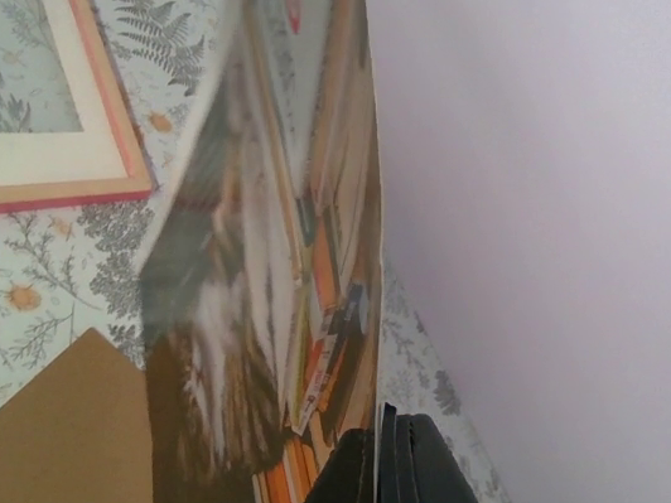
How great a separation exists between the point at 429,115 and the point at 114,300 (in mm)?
368

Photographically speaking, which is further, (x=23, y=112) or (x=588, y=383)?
(x=588, y=383)

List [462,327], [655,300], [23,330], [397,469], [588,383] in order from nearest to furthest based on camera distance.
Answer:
[397,469] < [23,330] < [655,300] < [588,383] < [462,327]

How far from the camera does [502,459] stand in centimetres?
64.7

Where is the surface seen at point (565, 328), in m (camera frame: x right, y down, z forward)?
(0.239, 0.080, 0.544)

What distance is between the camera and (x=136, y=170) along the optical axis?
51.5cm

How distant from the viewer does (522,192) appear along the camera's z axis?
0.54 meters

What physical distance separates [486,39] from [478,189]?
14.9cm

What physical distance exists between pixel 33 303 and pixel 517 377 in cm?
48.4

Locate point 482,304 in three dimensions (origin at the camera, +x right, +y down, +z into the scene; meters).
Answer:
(0.168, 0.061, 0.609)

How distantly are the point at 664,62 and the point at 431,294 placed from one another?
34.5cm

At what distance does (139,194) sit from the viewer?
1.673ft

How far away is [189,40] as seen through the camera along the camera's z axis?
24.58 inches

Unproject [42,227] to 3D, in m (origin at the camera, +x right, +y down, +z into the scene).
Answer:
(-0.238, -0.019, 0.455)

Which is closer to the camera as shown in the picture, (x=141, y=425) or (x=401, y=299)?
(x=141, y=425)

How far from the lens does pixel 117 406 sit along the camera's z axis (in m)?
0.44

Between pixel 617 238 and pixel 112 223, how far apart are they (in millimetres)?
456

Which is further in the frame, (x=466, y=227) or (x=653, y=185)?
(x=466, y=227)

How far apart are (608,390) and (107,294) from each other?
0.48 metres

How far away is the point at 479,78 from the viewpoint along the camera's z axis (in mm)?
538

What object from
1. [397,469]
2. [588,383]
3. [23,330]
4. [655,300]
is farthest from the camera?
[588,383]

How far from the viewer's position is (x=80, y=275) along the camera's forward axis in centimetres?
45.8

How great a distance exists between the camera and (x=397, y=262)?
0.68 m
